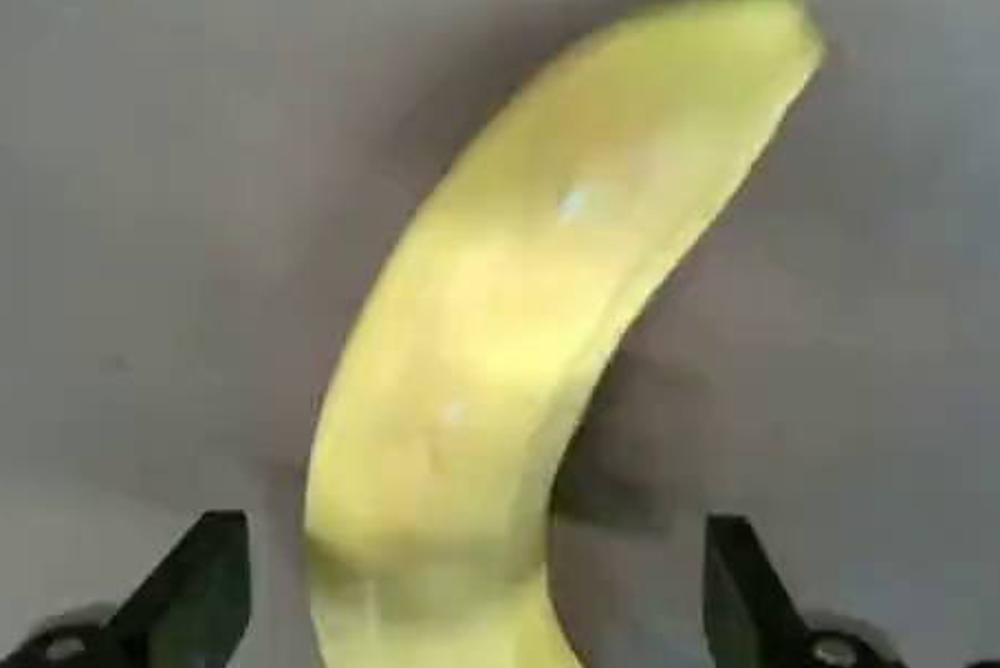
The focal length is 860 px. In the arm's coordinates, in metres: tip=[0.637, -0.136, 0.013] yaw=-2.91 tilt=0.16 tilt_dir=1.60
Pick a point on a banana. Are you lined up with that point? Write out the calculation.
Banana: at (525, 380)
Going straight down, the gripper lands at: (480, 534)
Offset right in the picture ~ 0.009 m
Offset up in the picture ~ 0.040 m
Picture right, in the arm's axes = (cos(yaw), sin(yaw)) = (cos(-2.91), sin(-2.91)) = (-0.973, -0.230)
Picture up, in the arm's axes = (-sin(yaw), cos(yaw)) = (0.230, -0.973)
Move = offset right * picture right + offset up * picture up = 0.009 * (-0.973, -0.230) + 0.040 * (0.230, -0.973) = (0.000, -0.041) m
Goal = tip + move = (0.637, -0.136) + (0.000, -0.041) = (0.637, -0.177) m
Distance to move = sqrt(0.000**2 + (-0.041)**2) = 0.041 m
Lined up (within 0.02 m)? 0.041 >= 0.02, so no
